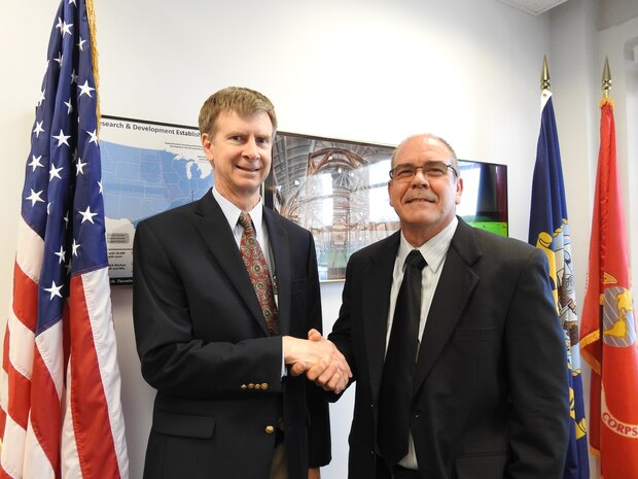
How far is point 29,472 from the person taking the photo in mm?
1253

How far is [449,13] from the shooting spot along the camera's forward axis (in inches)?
99.2

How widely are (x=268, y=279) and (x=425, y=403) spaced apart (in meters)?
0.59

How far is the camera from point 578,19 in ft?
9.28

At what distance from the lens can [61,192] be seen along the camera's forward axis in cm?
133

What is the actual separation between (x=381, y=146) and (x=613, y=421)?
1.97 metres

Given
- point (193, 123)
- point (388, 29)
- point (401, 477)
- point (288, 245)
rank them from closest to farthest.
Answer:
point (401, 477) < point (288, 245) < point (193, 123) < point (388, 29)

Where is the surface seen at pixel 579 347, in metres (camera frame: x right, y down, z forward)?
(1.53, 0.63, 2.53)

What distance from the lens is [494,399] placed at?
3.85 feet

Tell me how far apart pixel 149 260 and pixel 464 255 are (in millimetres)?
916

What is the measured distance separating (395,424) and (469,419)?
0.66 ft

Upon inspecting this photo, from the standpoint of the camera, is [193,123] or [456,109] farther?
[456,109]

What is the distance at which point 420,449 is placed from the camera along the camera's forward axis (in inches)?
45.0

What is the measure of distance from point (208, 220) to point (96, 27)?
845 mm

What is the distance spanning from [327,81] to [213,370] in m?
1.50

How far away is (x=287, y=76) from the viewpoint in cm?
200

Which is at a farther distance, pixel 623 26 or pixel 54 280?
pixel 623 26

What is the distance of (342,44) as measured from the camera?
7.06 feet

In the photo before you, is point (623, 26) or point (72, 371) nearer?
point (72, 371)

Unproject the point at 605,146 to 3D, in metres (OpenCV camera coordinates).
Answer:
(1.68, -0.54, 2.52)

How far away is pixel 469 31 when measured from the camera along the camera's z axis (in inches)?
103

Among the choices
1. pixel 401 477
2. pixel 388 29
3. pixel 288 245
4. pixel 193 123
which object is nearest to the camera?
pixel 401 477

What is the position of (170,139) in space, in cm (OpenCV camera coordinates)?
(-59, -39, 169)
